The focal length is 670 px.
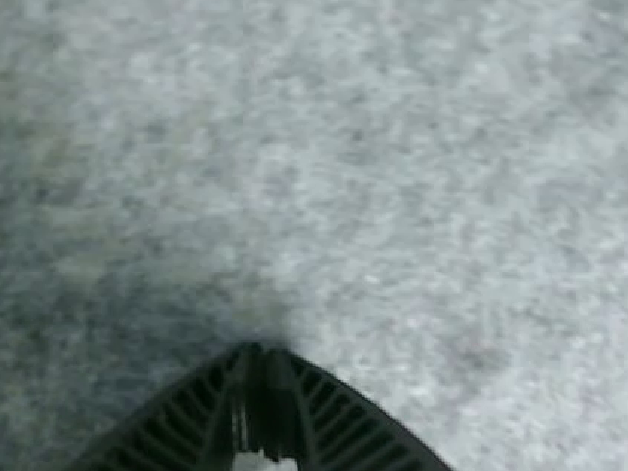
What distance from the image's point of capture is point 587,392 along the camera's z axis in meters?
0.121

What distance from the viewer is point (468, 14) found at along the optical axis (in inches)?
4.60

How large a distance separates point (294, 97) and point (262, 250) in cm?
2.8

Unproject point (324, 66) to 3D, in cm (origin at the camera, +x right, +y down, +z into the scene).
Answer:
(0.2, -3.0, 11.9)

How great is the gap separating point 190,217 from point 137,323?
0.022 m

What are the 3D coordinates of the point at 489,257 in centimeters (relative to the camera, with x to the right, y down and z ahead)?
(3.2, 0.4, 12.0)

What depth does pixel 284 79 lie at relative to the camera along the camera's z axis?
11.9 cm

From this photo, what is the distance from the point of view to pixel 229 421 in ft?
0.361

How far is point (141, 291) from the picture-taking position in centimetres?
12.3

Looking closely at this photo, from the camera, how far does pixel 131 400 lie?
0.409 ft

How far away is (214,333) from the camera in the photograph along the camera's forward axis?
12.3 cm

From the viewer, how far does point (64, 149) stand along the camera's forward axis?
12.1cm

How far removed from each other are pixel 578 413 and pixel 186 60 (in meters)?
0.095

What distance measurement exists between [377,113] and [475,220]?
2.6cm

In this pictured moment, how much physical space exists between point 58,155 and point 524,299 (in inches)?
3.44

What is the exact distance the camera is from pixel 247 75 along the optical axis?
119 millimetres

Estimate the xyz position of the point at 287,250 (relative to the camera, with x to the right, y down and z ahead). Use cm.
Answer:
(-0.5, 0.3, 12.1)

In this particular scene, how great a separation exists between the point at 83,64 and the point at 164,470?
2.77 inches
